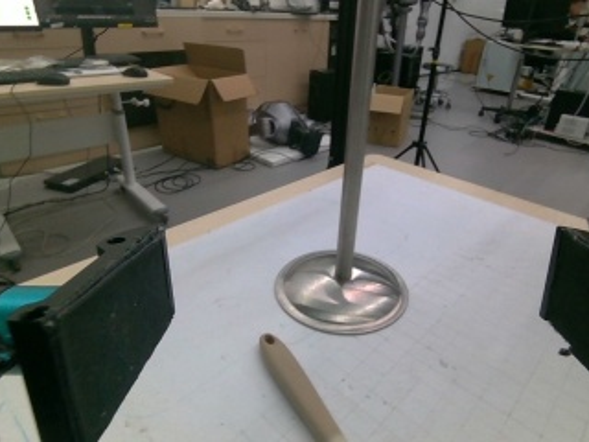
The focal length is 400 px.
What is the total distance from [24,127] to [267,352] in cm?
179.9

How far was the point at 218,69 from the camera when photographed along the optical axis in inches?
96.83

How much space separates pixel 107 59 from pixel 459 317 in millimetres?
1824

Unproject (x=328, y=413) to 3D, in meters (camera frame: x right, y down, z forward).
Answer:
(0.027, 0.148, 0.306)

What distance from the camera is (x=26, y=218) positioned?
73.03 inches

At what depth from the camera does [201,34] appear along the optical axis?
2641mm

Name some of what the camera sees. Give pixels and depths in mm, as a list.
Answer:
- cardboard boxes [207, 111]: 2282 mm

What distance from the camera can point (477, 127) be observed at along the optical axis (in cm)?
341.7

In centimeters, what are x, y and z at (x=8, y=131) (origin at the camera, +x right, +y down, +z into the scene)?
(-115.2, -36.0, 166.8)

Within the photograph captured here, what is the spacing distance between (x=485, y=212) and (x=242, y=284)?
1.344ft

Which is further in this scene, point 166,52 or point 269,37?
point 269,37

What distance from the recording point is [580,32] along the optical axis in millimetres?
3304

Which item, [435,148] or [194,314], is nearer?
[194,314]

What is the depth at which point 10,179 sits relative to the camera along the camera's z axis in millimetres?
2206

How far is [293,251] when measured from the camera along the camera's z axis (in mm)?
517

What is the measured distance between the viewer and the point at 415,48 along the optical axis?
373.9 centimetres

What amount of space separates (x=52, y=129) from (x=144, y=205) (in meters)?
0.484

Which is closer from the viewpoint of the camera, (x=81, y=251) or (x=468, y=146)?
(x=81, y=251)
